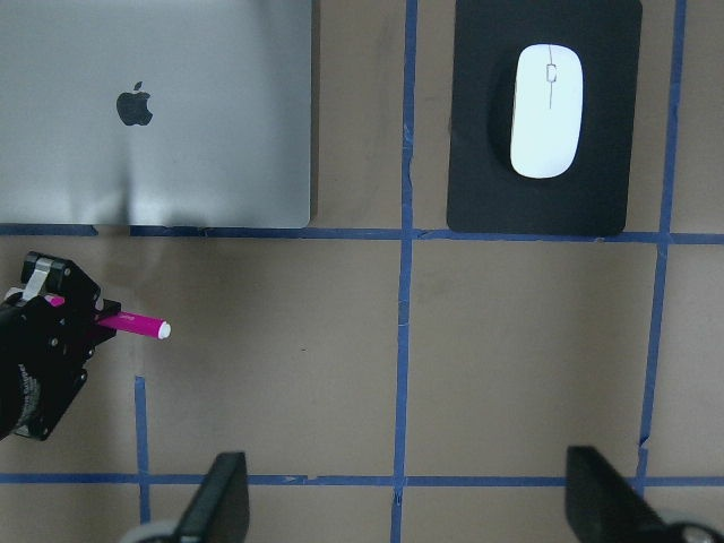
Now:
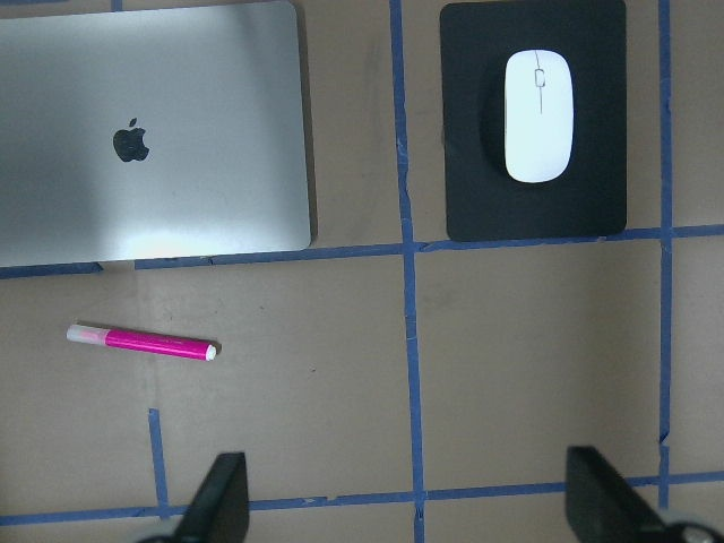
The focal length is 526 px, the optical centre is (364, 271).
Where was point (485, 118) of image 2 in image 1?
[494, 109]
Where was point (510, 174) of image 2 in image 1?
[514, 168]
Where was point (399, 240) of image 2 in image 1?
[399, 225]
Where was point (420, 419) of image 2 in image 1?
[405, 405]
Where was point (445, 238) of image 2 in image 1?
[444, 227]
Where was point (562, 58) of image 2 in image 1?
[575, 54]
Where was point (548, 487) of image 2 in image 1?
[527, 480]
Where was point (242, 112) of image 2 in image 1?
[250, 84]
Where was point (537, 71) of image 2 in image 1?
[549, 66]
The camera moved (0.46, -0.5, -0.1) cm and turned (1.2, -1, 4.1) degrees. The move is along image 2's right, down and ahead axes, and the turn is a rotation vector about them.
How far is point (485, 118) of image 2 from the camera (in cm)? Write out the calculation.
In image 1: (494, 109)
Lens distortion: small
Without the rotation = (494, 109) rotated by (-1.2, 1, -4.1) degrees = (491, 111)
Shift in y = 111 - 118 = -7 px, too small to triangulate
Depth: about 47.3 cm
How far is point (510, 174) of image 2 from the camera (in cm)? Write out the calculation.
In image 1: (514, 168)
Lens distortion: small
Without the rotation = (514, 168) rotated by (-1.2, 1, -4.1) degrees = (516, 168)
Shift in x = 516 - 510 = 6 px, too small to triangulate
Depth: about 46.2 cm
